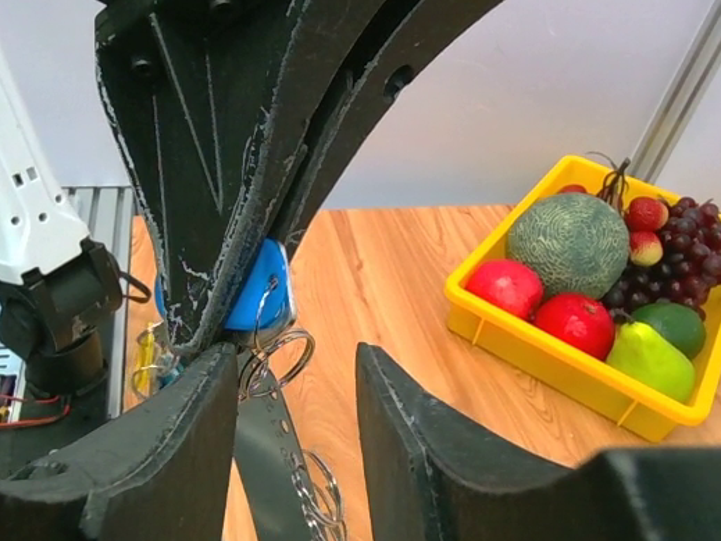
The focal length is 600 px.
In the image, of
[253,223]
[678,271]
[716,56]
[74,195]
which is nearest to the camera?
[253,223]

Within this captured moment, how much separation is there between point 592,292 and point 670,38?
394mm

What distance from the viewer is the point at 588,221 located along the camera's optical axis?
617mm

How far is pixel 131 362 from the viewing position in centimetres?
54.0

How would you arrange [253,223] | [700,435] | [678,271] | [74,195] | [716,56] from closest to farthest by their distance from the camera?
[253,223] < [700,435] < [678,271] < [74,195] < [716,56]

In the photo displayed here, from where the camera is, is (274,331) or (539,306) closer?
(274,331)

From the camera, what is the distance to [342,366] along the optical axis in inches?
22.67

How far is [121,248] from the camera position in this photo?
25.82 inches

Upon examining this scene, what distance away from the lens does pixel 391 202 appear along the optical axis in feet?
2.793

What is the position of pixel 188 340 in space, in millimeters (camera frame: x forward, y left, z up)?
(140, 42, -17)

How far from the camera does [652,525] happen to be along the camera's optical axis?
33 millimetres

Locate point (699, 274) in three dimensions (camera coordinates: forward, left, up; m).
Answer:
(0.655, -0.351, -0.005)

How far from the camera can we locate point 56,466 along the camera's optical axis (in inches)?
2.76

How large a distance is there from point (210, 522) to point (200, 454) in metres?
0.017

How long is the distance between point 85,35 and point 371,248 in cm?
39.6

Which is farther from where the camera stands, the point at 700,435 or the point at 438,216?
the point at 438,216

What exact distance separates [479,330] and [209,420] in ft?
1.708

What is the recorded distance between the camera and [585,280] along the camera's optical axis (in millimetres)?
616

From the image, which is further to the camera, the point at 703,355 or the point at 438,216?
the point at 438,216

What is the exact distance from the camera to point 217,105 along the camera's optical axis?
13.9 centimetres

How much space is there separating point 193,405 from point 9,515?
59mm

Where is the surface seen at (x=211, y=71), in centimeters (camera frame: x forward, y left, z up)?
(14.1, 3.6, 4.8)

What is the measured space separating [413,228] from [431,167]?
0.113 m
